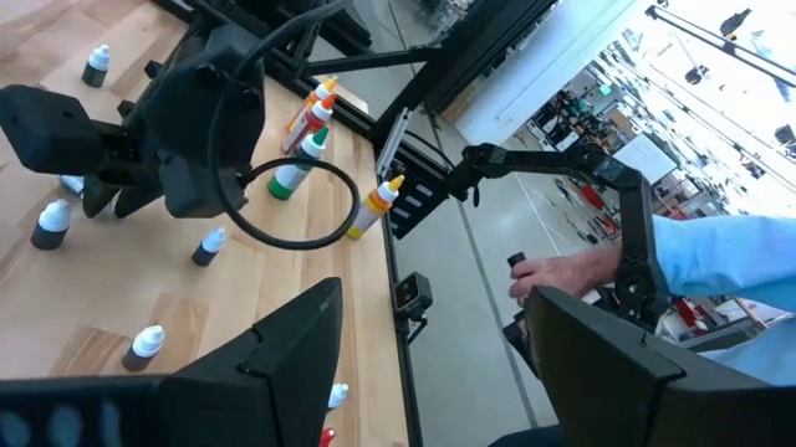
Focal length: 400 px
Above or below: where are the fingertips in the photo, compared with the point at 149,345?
above
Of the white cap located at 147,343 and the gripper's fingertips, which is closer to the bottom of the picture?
the white cap located at 147,343
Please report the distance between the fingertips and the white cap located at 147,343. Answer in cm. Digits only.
25.9
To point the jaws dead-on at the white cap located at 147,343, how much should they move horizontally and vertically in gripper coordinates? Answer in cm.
left by 18.8, down by 11.5
